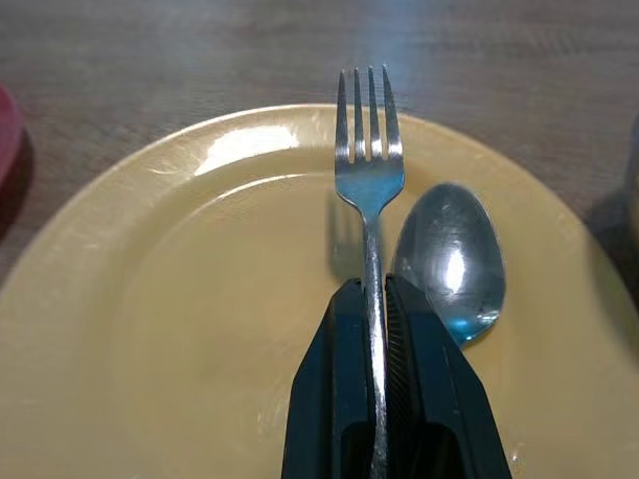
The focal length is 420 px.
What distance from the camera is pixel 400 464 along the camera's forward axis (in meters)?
0.076

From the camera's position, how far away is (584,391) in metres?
0.119

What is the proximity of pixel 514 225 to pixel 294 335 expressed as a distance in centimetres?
8.7

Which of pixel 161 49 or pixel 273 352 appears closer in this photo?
pixel 273 352

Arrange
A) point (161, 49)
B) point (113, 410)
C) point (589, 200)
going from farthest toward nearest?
1. point (161, 49)
2. point (589, 200)
3. point (113, 410)

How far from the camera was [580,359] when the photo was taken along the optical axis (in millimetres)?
124

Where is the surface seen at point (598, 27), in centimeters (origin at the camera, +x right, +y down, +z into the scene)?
(18.1, -13.7, 27.3)

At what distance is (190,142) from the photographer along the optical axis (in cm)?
16.9

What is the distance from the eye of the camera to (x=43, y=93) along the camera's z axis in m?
0.222

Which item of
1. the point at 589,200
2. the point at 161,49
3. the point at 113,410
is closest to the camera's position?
the point at 113,410

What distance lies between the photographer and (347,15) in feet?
0.912

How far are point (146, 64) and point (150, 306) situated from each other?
0.538 feet

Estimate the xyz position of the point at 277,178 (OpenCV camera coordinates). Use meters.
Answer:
(-0.017, -0.025, 0.174)

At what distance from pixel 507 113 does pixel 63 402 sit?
0.733ft

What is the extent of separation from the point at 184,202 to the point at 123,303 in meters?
0.043

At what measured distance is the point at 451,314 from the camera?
4.94 inches

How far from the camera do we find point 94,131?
0.204 meters

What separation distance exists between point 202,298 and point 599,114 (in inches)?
8.53

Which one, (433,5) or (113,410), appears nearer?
(113,410)

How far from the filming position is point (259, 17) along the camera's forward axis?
275 millimetres

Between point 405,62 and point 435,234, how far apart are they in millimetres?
149

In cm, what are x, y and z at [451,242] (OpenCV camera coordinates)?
(4.2, 0.1, 13.5)

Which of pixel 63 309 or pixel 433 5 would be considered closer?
pixel 63 309
